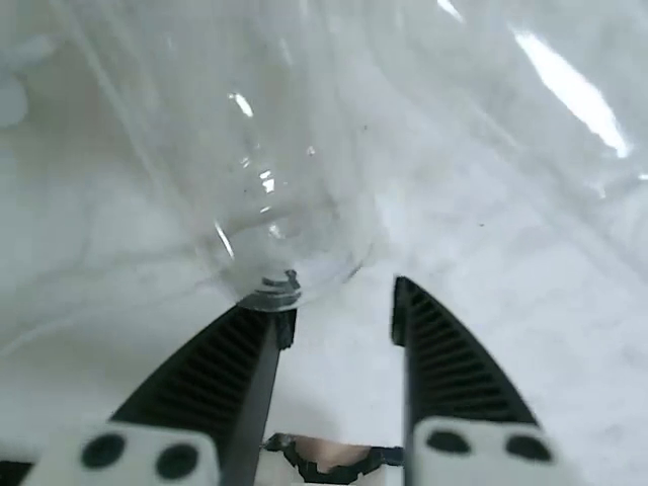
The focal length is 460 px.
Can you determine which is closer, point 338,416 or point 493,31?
point 493,31

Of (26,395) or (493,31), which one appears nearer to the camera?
(493,31)

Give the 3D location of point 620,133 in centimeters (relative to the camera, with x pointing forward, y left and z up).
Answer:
(11.5, -7.3, 2.8)

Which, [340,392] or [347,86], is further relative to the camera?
[340,392]

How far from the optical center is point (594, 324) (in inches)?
6.00

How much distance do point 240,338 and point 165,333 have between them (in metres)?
0.07

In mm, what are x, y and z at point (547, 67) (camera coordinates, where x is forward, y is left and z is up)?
(107, -50, 41)

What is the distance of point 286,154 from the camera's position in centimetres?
12.3

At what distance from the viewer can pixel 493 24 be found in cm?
10.2

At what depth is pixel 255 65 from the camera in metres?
0.11

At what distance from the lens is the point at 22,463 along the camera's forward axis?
21.7cm

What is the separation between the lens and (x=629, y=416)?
0.590ft

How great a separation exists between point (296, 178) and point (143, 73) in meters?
0.05

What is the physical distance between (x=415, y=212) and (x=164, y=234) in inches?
2.96

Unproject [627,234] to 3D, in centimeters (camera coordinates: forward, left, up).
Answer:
(13.2, -8.5, 0.3)

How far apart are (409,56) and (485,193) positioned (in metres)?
0.04

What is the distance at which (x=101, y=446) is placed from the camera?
72mm

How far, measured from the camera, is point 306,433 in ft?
0.64

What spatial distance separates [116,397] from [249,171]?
122 mm

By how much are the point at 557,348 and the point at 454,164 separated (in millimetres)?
83

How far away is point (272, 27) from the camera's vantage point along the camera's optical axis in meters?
0.10
